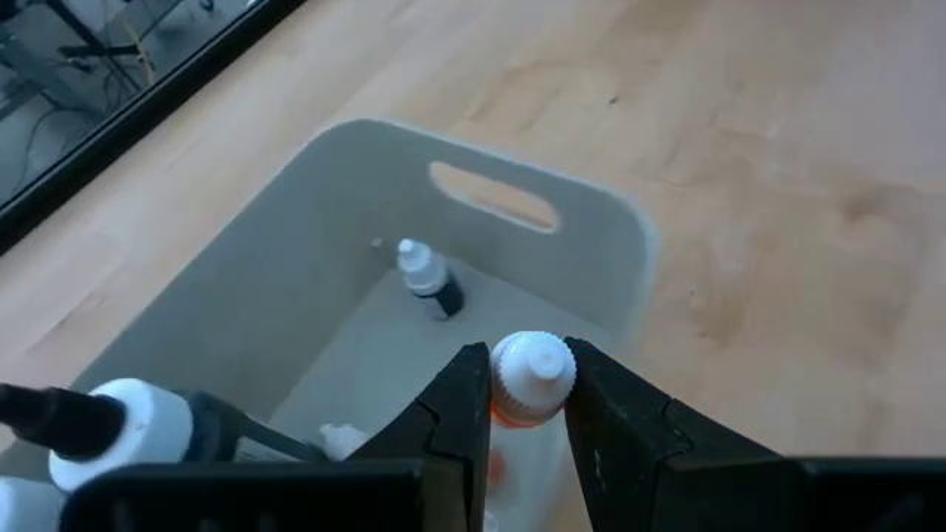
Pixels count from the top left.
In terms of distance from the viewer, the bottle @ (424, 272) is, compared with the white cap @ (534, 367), farther.
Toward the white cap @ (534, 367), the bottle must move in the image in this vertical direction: down.
